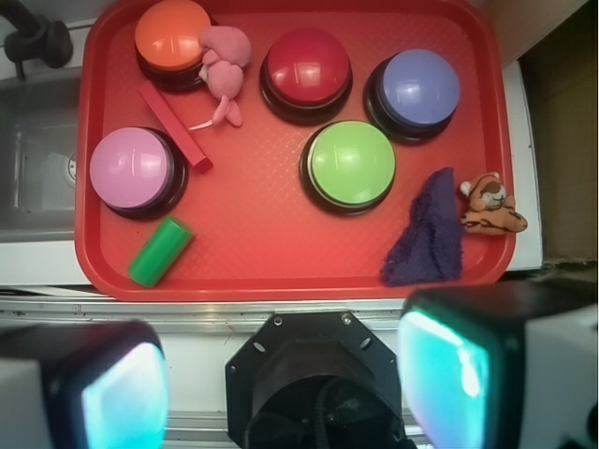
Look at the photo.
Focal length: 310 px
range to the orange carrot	No orange carrot visible.
pixel of the tiger toy	(491, 205)
the purple cloth depth	280 mm.
the small dark green cylinder depth from viewpoint	266 mm.
red block pixel	(175, 126)
the spot at pixel (85, 60) range from camera	287 mm.
